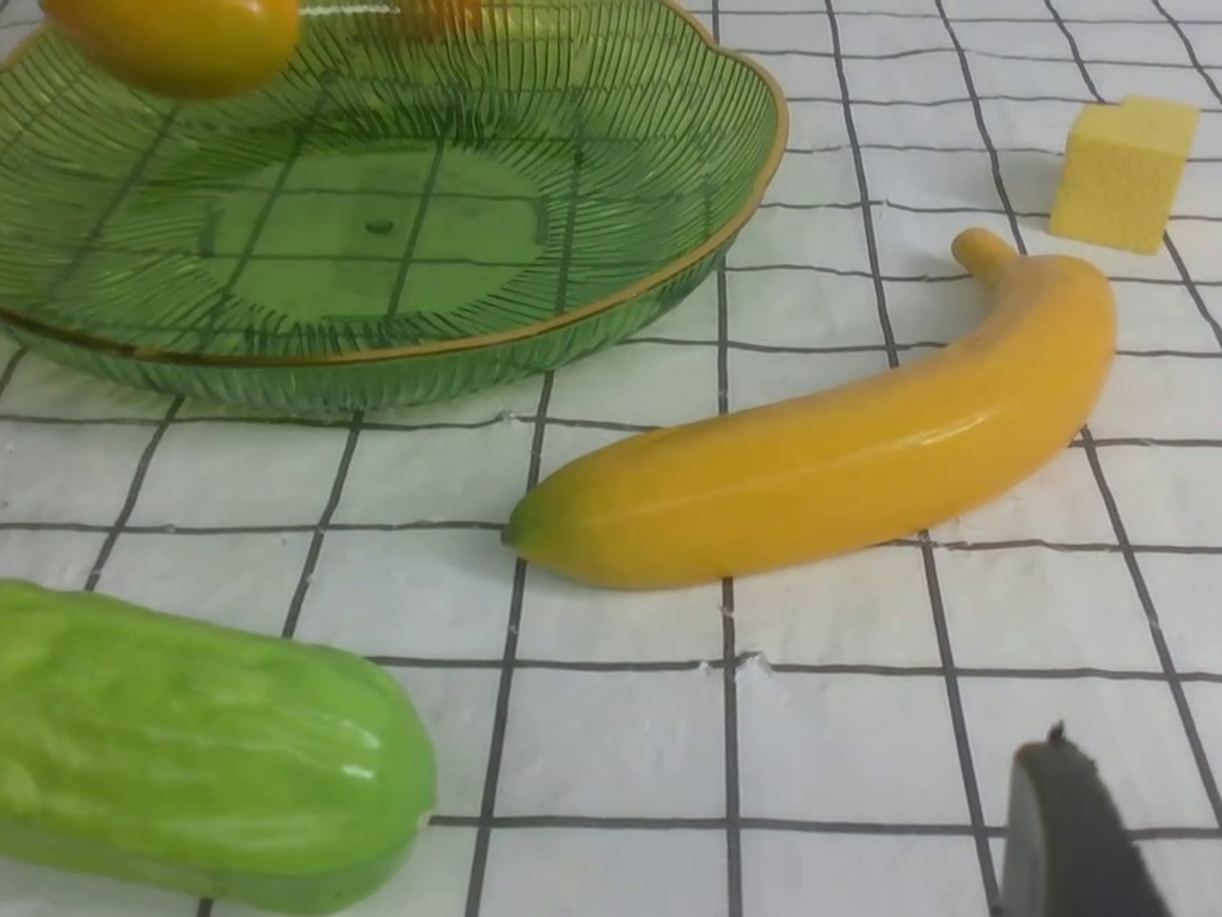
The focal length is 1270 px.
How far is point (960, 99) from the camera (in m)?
0.49
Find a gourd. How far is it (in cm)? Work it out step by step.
Location: (120, 737)
Edges: (90, 873), (144, 607)
Apparent span = sqrt((144 - 90)**2 + (873 - 607)**2) = 271 px
Physical span ~ 4.6 cm
Distance = focal length * physical span / apparent span = 1270 * 4.6 / 271 = 21.6 cm
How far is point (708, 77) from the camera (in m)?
0.43
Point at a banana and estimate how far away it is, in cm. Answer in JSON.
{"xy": [836, 450], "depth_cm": 28.9}
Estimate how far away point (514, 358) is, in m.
0.32
